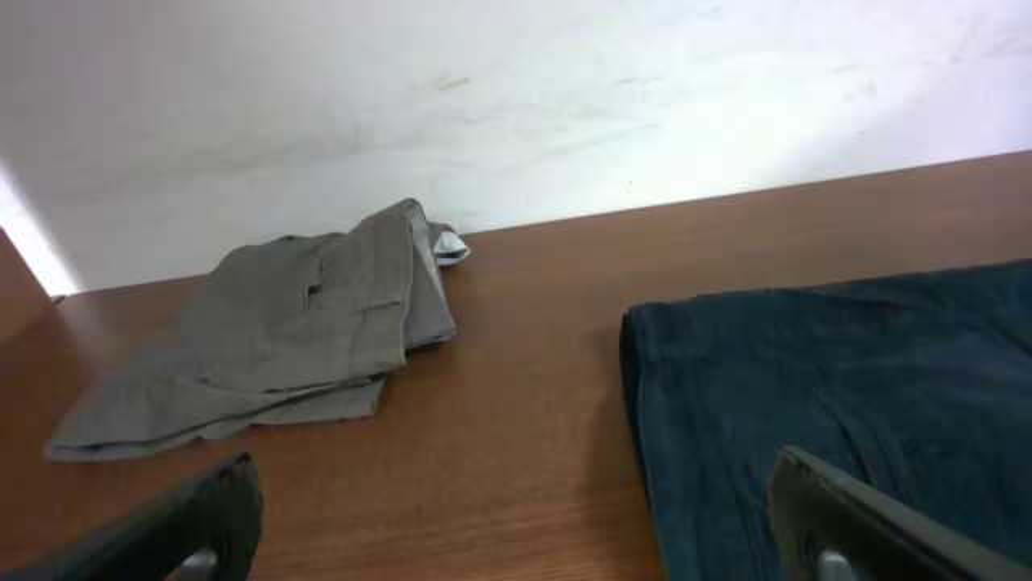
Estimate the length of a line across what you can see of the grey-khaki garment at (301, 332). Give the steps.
True span ≈ 28.9 cm
Endpoints: (84, 395), (442, 292)
Span in pixels = √((442 − 84)² + (395 − 292)²) = 373 px
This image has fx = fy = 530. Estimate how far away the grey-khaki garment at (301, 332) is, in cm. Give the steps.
Depth = focal length × true span / span in pixels = 530 × 28.9 / 373 = 41.1 cm
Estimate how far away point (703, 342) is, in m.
0.338
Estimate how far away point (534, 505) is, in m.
0.289
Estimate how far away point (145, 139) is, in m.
0.563
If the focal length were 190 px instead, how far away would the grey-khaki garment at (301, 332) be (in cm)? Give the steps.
Depth = focal length × true span / span in pixels = 190 × 28.9 / 373 = 14.7 cm
